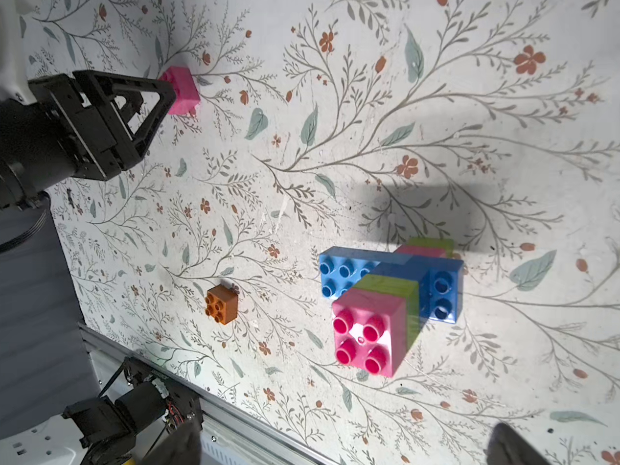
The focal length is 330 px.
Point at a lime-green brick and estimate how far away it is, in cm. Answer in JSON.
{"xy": [437, 242], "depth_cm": 24.5}
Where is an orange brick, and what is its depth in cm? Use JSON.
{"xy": [222, 297], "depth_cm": 38.1}
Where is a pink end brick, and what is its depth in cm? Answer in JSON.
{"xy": [369, 323], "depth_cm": 14.8}
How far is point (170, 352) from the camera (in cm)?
52.4
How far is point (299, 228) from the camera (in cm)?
31.1
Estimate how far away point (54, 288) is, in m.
0.659
